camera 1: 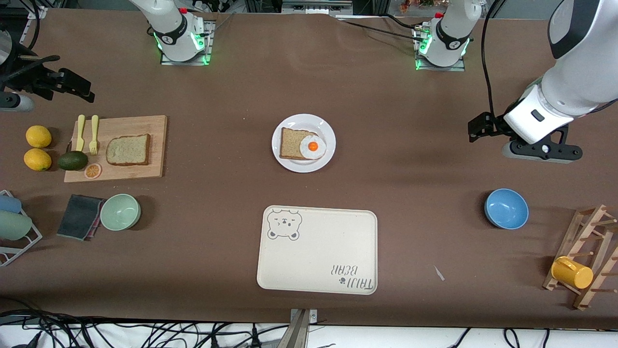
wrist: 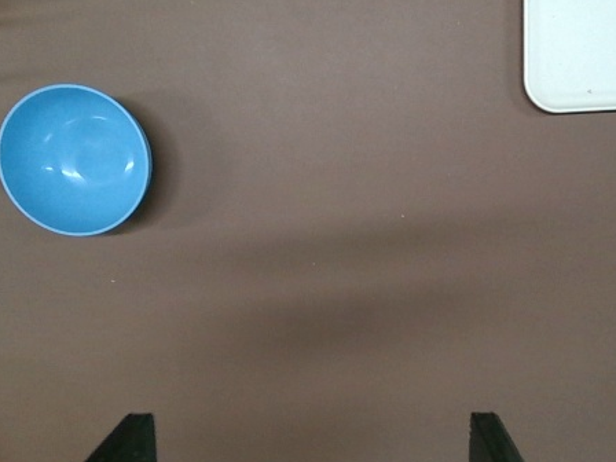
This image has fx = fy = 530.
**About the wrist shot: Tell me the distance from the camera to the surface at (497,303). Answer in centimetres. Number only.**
53.9

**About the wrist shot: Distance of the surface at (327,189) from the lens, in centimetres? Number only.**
52.8

